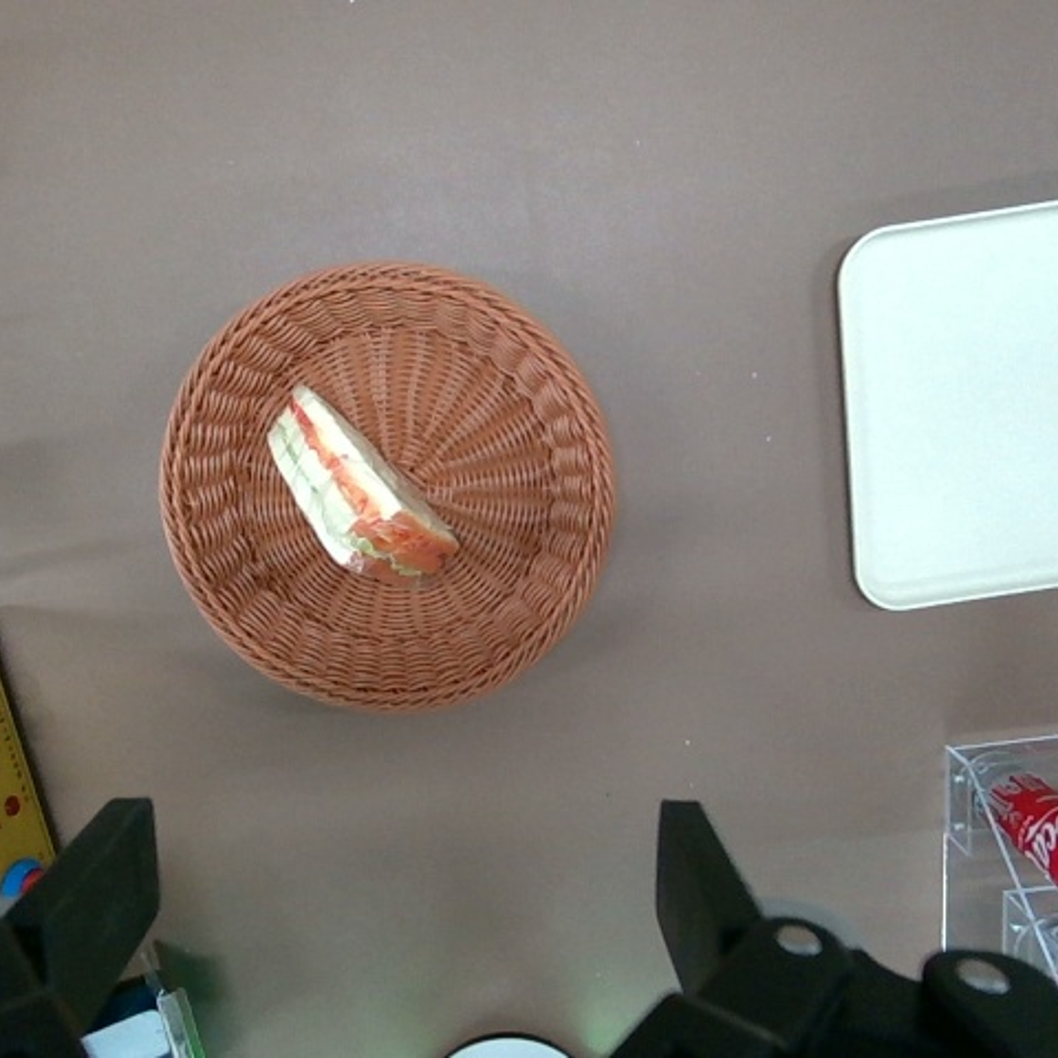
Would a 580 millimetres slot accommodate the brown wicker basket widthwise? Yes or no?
yes
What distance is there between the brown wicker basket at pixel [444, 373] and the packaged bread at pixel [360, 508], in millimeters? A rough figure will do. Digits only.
137
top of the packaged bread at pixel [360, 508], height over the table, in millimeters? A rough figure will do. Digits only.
130
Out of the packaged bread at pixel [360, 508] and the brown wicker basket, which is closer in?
packaged bread
